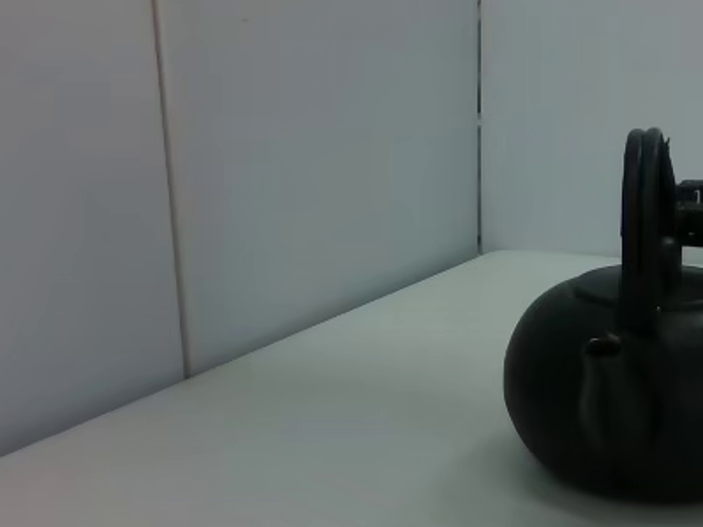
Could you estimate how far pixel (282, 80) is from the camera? Pixel (282, 80) appears at a camera distance of 0.712 metres.
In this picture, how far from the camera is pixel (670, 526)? The distance between the camera and pixel (670, 526) comes out to 0.434 metres.
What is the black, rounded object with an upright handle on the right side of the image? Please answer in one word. Teapot
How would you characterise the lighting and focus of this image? Dim lighting and slightly soft focus.
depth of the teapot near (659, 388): By my estimate, the teapot near (659, 388) is 0.421 metres from the camera.
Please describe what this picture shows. The picture shows a black teapot, partly cut off at the right edge, resting on a white surface in front of pale panelled walls.
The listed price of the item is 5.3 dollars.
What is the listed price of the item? The listed price of the item is 5.3 dollars.
